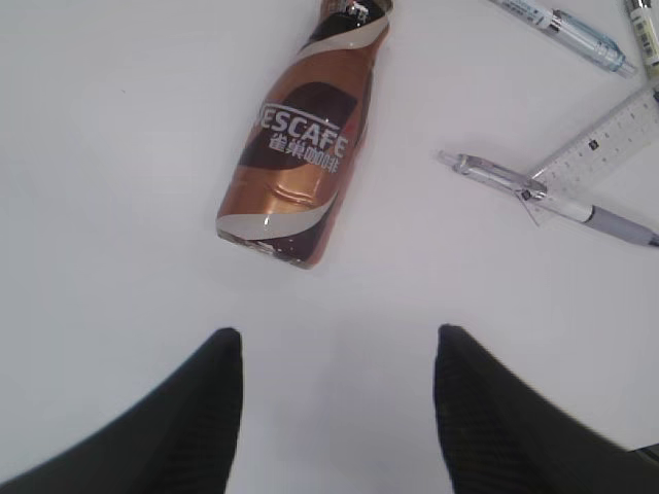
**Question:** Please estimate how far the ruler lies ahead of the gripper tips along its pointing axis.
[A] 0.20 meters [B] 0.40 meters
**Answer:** [A]

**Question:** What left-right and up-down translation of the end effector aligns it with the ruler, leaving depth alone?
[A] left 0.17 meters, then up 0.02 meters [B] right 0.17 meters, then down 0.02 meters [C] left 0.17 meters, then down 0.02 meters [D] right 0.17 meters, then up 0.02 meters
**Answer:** [D]

